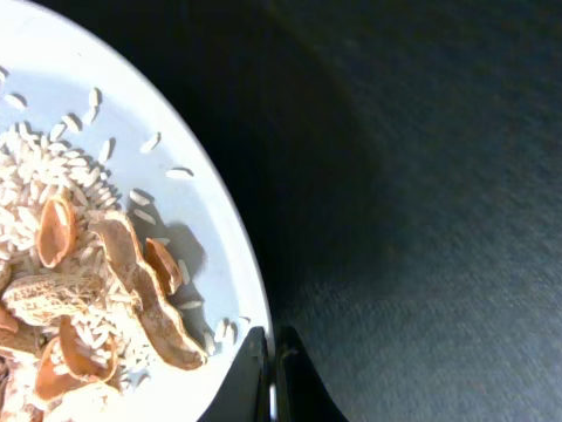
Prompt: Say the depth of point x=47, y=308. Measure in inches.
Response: ~4.5 inches.

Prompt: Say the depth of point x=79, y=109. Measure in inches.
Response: ~4.4 inches.

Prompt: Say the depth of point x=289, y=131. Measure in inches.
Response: ~4.1 inches.

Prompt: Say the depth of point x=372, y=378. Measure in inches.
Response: ~4.2 inches.

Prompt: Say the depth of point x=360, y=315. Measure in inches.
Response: ~4.2 inches.

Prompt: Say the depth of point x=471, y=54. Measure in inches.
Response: ~3.6 inches.

